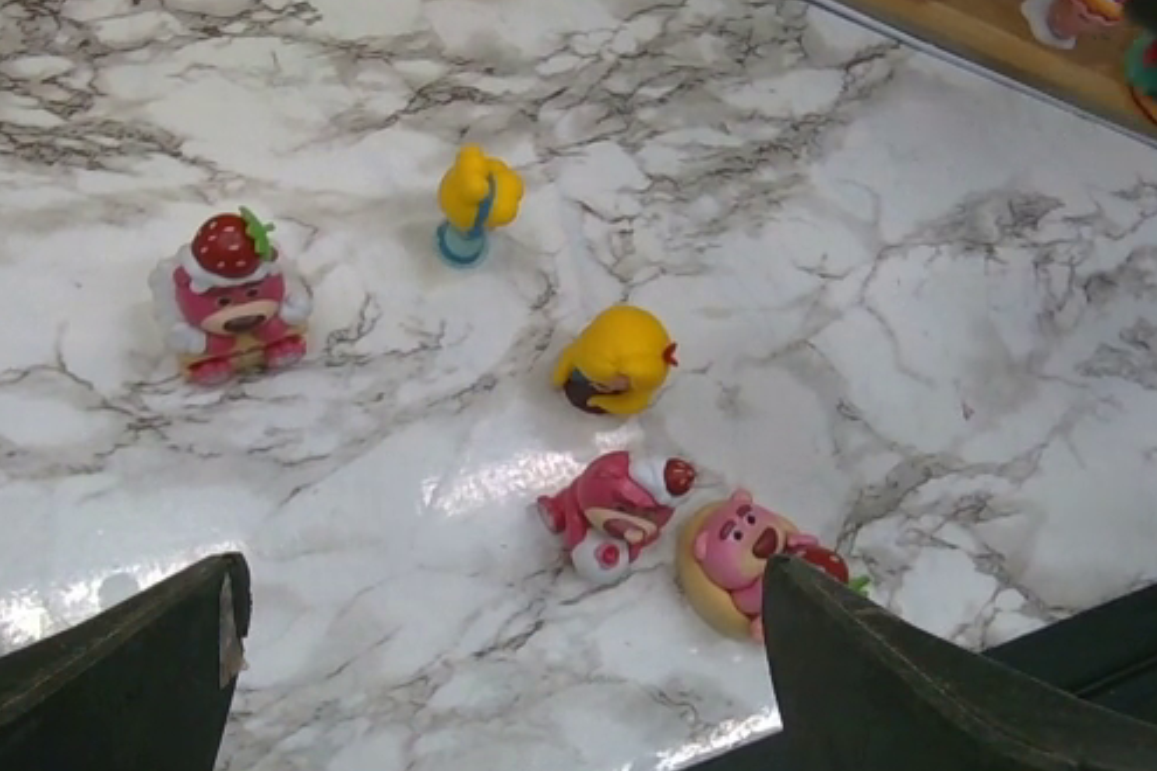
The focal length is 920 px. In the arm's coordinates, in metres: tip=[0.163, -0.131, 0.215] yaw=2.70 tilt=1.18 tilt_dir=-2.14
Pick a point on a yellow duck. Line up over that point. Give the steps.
Yellow duck: pixel (475, 199)
Where the gripper would land: (369, 662)
Offset right in the picture ≈ 0.027 m
Offset up in the picture ≈ 0.169 m
Picture right, in the arm's axes = (cos(yaw), sin(yaw)) = (cos(2.70), sin(2.70)) = (-0.904, 0.427)
Picture up, in the arm's axes = (-sin(yaw), cos(yaw)) = (-0.427, -0.904)
Move = offset right × picture right + offset up × picture up = 0.027 × (-0.904, 0.427) + 0.169 × (-0.427, -0.904) = (-0.097, -0.141) m
Target = tip + move = (0.163, -0.131) + (-0.097, -0.141) = (0.066, -0.272) m
Length of the move = √((-0.097)² + (-0.141)²) = 0.171 m
Lined up before the move (within 0.02 m)? 0.171 ≥ 0.02, so no
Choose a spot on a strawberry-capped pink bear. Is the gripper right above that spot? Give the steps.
Strawberry-capped pink bear: pixel (232, 300)
Where the gripper would land: (369, 662)
Offset right in the picture ≈ -0.057 m
Offset up in the picture ≈ 0.116 m
Picture right, in the arm's axes = (cos(yaw), sin(yaw)) = (cos(2.70), sin(2.70)) = (-0.904, 0.427)
Picture up, in the arm's axes = (-sin(yaw), cos(yaw)) = (-0.427, -0.904)
Move = offset right × picture right + offset up × picture up = -0.057 × (-0.904, 0.427) + 0.116 × (-0.427, -0.904) = (0.002, -0.129) m
Target = tip + move = (0.163, -0.131) + (0.002, -0.129) = (0.165, -0.260) m
Length of the move = √(0.002² + (-0.129)²) = 0.129 m
Lined up (within 0.02 m)? 0.129 ≥ 0.02, so no
